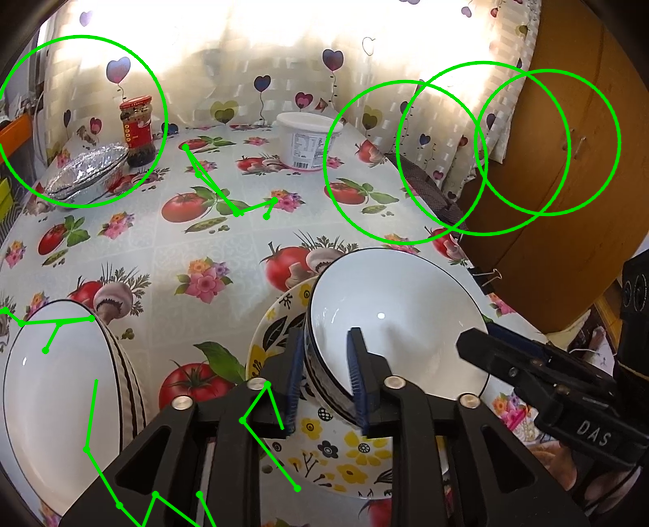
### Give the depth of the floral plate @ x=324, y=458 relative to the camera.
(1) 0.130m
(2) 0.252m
(1)

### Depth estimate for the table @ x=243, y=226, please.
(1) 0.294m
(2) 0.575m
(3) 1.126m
(1)

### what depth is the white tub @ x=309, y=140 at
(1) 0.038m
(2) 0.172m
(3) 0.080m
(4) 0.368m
(4)

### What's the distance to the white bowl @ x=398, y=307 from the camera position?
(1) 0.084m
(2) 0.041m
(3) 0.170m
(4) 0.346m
(3)

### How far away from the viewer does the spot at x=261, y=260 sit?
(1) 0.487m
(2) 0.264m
(2)

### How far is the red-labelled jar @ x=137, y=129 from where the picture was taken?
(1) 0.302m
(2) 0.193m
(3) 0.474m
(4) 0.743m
(1)

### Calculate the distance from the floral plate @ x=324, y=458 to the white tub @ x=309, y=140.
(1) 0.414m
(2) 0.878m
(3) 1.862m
(1)

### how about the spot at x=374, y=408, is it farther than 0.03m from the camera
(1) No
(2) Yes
(2)

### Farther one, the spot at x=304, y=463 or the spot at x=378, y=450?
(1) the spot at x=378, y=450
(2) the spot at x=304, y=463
(1)

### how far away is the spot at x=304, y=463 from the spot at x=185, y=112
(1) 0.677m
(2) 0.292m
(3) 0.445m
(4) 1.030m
(1)

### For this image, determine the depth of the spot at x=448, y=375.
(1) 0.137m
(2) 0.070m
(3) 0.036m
(1)

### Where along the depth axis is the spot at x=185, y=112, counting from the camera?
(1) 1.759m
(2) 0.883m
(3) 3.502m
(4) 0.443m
(4)

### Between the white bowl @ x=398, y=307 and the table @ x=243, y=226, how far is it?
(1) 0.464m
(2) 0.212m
(2)

